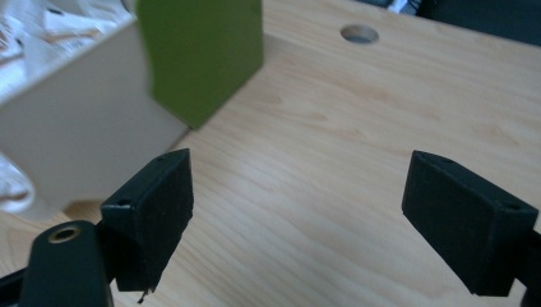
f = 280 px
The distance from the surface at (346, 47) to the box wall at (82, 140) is 0.30 metres.
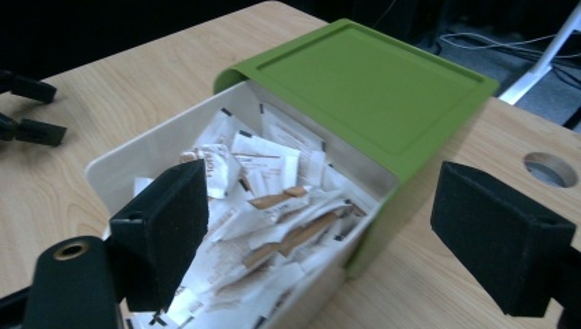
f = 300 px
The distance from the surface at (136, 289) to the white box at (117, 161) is 0.14 metres.
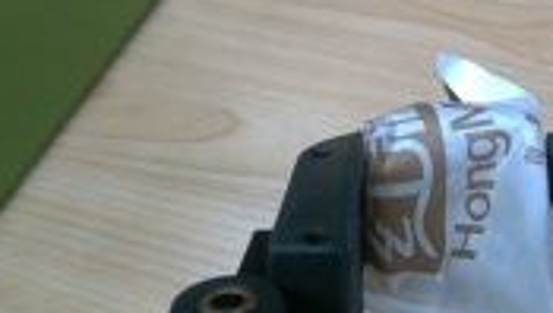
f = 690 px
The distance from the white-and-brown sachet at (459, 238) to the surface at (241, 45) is 0.14 metres.
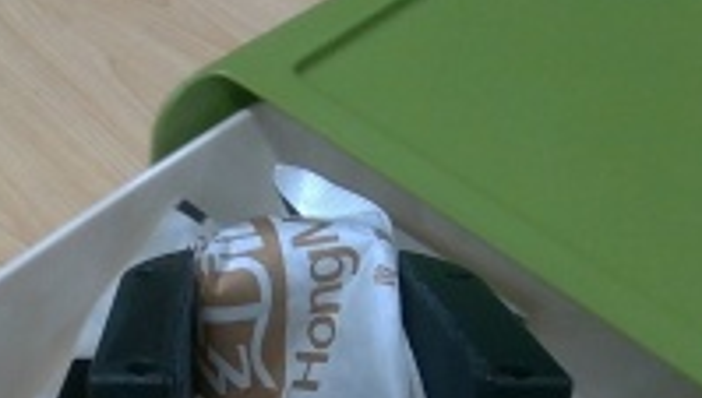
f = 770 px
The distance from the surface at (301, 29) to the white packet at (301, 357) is 0.11 metres.
